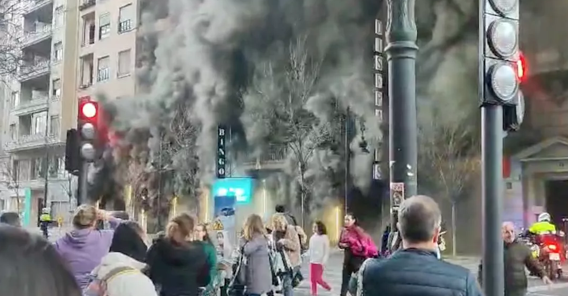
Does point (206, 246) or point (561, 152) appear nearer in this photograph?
point (206, 246)

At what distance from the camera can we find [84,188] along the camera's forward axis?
6758mm

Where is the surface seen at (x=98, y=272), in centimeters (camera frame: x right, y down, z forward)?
(-75, 51, 261)

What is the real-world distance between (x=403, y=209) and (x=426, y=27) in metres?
14.8

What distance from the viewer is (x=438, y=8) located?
16044 millimetres

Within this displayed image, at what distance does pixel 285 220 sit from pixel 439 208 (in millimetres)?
6690

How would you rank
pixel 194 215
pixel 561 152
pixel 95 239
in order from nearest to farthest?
pixel 95 239, pixel 194 215, pixel 561 152

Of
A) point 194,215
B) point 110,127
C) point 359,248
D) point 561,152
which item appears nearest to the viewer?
point 194,215

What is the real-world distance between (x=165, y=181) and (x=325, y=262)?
1226 cm

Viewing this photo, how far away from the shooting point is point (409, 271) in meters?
2.19

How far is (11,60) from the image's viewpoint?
10.3m

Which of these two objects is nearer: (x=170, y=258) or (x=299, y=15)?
(x=170, y=258)

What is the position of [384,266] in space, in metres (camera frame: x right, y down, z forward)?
(0.36, 0.42, 2.26)

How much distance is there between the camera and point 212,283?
5.87 m

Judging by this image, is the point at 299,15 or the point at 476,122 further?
the point at 299,15

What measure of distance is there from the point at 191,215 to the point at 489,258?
2.12 meters

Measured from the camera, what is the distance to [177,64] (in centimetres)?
2238

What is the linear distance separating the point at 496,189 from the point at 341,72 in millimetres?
15433

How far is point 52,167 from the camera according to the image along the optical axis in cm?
2409

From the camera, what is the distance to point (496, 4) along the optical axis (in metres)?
3.29

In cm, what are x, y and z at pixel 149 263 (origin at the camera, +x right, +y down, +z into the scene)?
(-91, 78, 433)

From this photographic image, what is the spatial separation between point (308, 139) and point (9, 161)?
13380 millimetres

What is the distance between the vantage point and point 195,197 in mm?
20325
